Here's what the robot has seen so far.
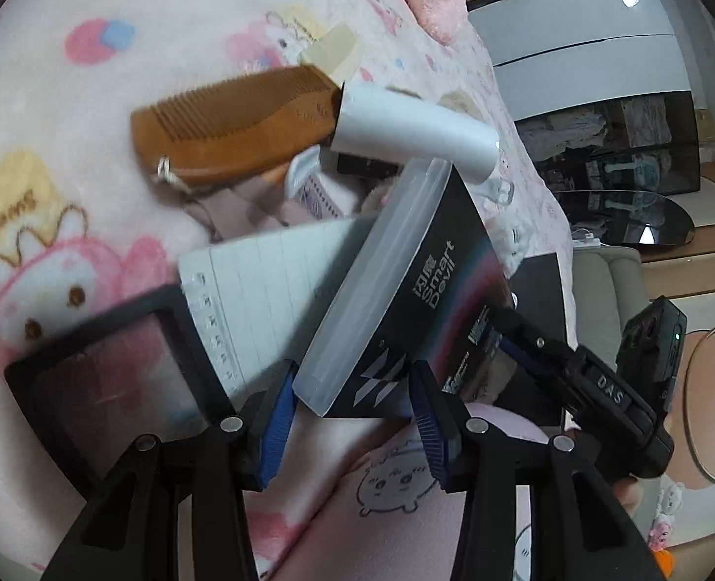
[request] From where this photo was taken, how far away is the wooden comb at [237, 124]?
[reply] 9.5 centimetres, roughly.
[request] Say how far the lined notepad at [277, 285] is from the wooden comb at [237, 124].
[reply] Approximately 6.4 centimetres.
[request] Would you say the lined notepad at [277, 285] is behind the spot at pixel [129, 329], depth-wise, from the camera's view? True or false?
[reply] true
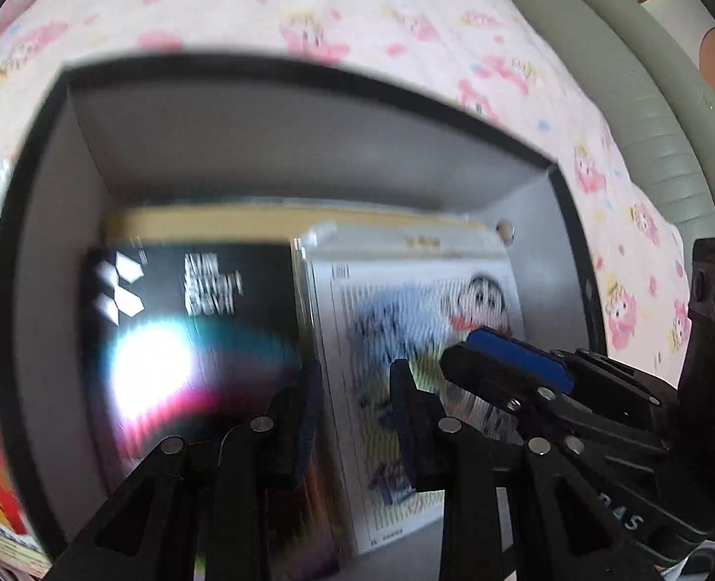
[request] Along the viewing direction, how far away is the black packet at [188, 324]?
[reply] Its depth is about 10.7 centimetres.
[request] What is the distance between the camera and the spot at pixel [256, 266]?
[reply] 12.6 centimetres.
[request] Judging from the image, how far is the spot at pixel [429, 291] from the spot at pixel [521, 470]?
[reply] Estimated: 11.5 centimetres.
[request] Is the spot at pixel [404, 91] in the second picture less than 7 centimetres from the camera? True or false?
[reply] false
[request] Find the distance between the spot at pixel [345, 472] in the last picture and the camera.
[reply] That's 12.5 centimetres.
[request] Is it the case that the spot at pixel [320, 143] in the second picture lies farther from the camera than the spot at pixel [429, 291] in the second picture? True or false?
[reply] false
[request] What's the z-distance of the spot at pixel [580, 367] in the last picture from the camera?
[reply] About 10.6 centimetres.
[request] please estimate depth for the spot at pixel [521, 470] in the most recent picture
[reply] Around 6.1 centimetres.
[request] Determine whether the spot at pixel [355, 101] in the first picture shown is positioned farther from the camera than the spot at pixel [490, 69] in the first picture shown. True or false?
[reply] false
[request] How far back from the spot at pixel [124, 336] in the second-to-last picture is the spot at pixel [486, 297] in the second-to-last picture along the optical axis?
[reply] Depth difference is 8.8 centimetres.
